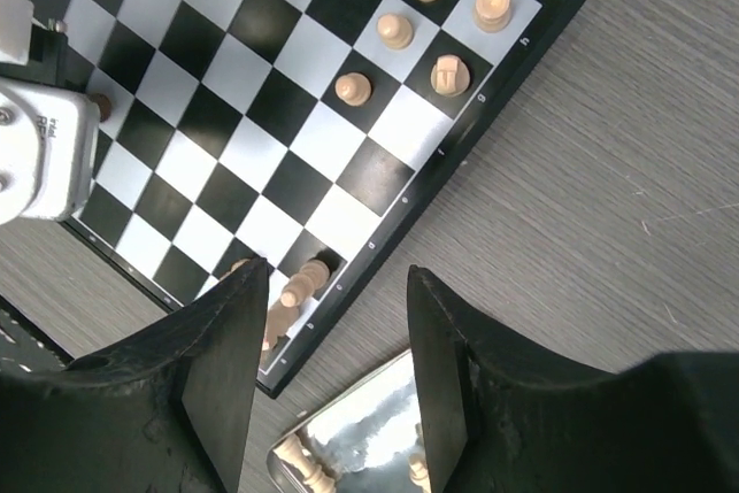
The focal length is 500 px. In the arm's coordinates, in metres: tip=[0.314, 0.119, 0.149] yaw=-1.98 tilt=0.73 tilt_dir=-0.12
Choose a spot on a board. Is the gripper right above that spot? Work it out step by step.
Board: at (248, 168)
Going straight down, the gripper lands at: (395, 208)
Error right in the picture ≈ -0.085 m
Error up in the picture ≈ 0.020 m
Picture right, in the arm's axes = (cos(yaw), sin(yaw)) = (cos(-1.98), sin(-1.98)) = (-0.398, -0.917)
Picture up, in the arm's axes = (-sin(yaw), cos(yaw)) = (0.917, -0.398)
Move = error right · picture right + error up · picture up = -0.085 · (-0.398, -0.917) + 0.020 · (0.917, -0.398) = (0.052, 0.070) m
Target = tip + move = (0.314, 0.119) + (0.052, 0.070) = (0.366, 0.189) m
Distance to move = √(0.052² + 0.070²) = 0.087 m
Lined up (within 0.02 m)? 0.087 ≥ 0.02, so no
